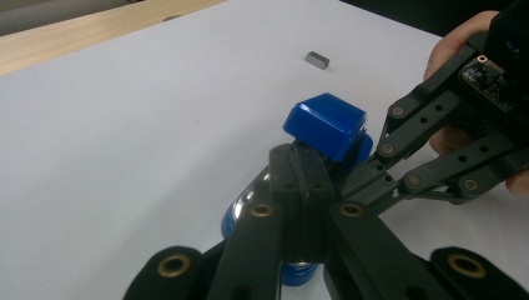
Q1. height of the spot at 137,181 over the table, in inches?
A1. It's 0.0 inches up.

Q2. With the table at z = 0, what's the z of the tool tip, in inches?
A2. I'd estimate 2.4 inches.

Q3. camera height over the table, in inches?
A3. It's 5.8 inches up.

